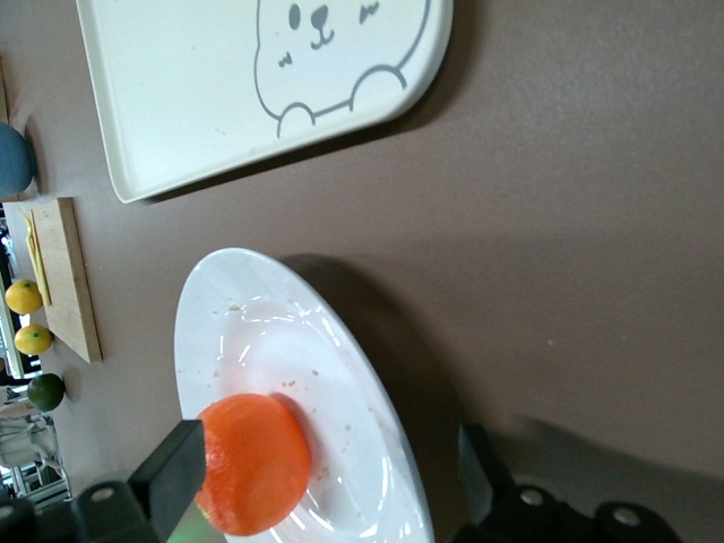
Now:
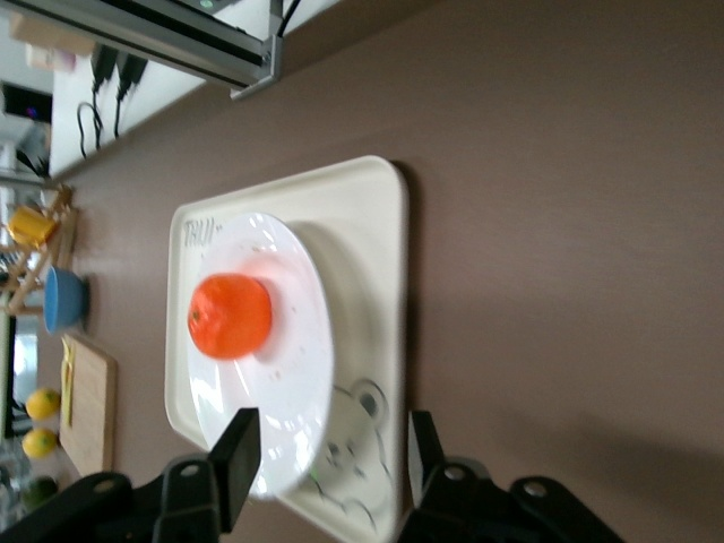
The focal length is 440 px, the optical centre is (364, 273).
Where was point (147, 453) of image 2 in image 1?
[117, 275]
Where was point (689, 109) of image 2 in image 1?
out of view
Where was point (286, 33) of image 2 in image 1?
out of view
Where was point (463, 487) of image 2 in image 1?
on the gripper
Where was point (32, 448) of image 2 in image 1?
[24, 344]
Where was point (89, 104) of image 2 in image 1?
out of view
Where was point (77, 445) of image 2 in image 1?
[59, 318]
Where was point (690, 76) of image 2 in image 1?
out of view
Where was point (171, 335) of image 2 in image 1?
[102, 89]
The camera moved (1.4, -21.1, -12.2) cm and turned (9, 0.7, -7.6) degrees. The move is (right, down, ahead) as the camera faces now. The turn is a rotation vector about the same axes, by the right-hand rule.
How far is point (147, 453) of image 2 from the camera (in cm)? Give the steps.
In image 1: (117, 275)
Lens distortion: small
Without the rotation = (117, 275) rotated by (-9, -0.7, 7.6) degrees = (105, 311)
Disparity in y = 311 - 453 = -142 px
Pixels from centre = 311 - 273 = 38 px
Depth = (focal length * move down - pixels from centre * move ahead) / disparity = (440 * (-21.1) - 38 * (-12.2)) / (-142) = (-9284 - (-463.6)) / (-142) = -8820.4 / (-142) = 62.1 cm
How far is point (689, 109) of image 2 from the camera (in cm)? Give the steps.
In image 1: out of view, so can't triangulate
Depth ≈ 18.0 cm
